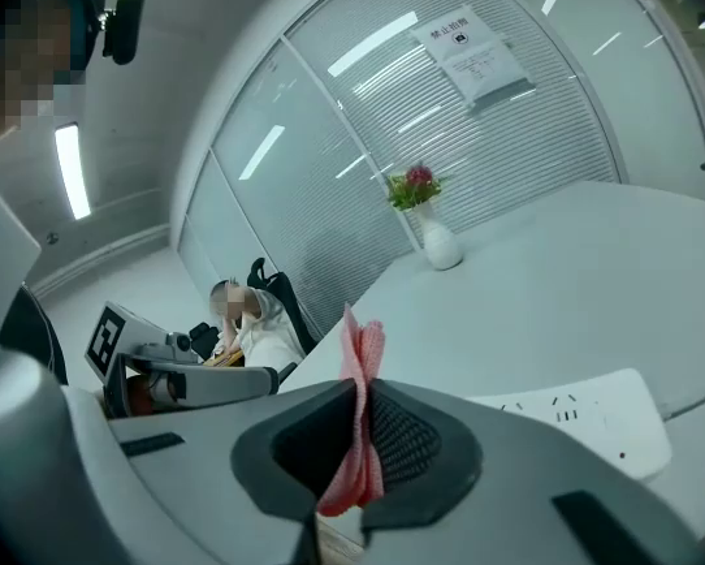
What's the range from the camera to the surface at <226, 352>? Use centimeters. 131.7
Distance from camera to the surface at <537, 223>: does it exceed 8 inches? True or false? true
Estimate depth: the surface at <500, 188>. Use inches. 28.0
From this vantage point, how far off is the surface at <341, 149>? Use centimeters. 100.4
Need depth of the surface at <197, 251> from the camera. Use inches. 100.3
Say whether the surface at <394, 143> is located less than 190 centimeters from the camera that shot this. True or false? true
